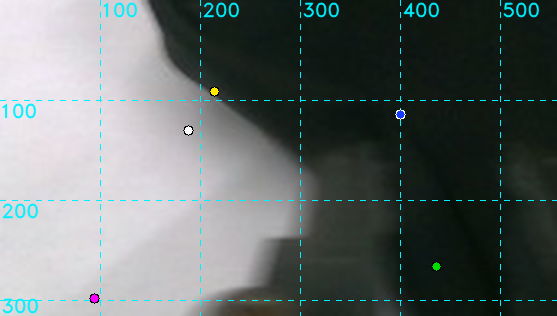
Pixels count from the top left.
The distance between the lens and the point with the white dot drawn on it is 10.1 cm.
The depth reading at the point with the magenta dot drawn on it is 11.0 cm.
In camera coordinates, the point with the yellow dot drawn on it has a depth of 10.2 cm.
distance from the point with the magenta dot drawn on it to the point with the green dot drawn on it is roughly 5.2 cm
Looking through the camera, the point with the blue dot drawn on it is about 10.7 cm away.
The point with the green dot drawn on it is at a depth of 9.1 cm.
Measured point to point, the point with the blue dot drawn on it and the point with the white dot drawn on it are 3.2 cm apart.
